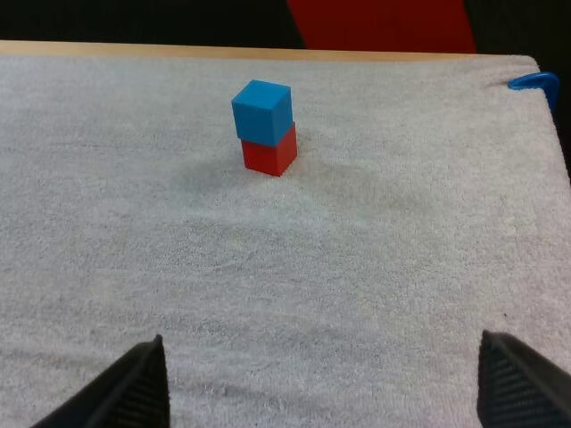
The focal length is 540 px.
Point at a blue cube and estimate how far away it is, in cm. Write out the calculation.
Position in the image: (262, 104)
Endpoints: (257, 143), (267, 82)
Span in the image = sqrt((267 - 257)**2 + (143 - 82)**2) = 62 px
Physical span ~ 5.5 cm
Distance = focal length * physical span / span in the image = 540 * 5.5 / 62 = 47.9 cm
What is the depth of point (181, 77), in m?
0.672
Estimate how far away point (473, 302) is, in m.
0.398
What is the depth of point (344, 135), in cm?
56.1
